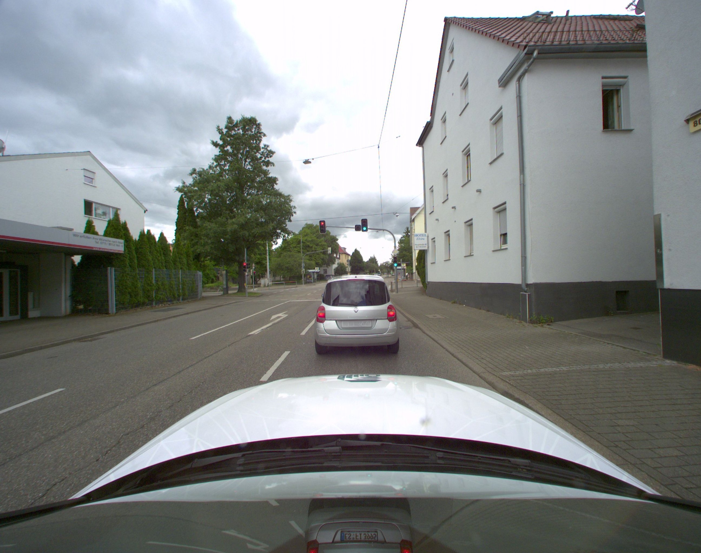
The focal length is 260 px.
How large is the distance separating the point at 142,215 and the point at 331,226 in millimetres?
22208

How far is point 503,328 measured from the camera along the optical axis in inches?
258

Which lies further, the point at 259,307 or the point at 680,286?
the point at 259,307

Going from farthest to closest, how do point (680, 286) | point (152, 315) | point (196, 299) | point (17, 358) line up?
point (196, 299) > point (152, 315) > point (17, 358) > point (680, 286)

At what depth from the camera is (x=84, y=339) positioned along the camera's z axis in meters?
7.75

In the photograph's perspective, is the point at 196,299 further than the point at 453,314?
Yes

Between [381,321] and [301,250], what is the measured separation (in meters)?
58.5

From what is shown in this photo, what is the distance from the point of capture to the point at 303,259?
52.9 metres

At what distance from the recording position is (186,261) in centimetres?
1844

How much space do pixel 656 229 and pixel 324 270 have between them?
7059cm

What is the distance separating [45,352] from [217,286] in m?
38.6

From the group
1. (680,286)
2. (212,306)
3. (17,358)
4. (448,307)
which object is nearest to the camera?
(680,286)

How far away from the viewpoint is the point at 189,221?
24.8 metres

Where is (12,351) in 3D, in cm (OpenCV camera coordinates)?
(-813, 180, 622)

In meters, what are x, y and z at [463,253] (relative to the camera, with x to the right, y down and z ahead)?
(4.59, -0.89, 11.11)

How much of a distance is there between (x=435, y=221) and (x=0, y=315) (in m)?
21.2

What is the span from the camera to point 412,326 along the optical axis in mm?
7925

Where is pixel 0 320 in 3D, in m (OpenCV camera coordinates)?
(-14.26, 1.83, 10.55)

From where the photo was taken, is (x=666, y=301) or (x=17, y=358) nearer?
(x=666, y=301)

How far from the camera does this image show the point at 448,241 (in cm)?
1340

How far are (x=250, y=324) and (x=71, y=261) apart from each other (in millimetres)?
10502

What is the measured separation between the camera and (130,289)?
13.0 meters

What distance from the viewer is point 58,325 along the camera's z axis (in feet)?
30.4
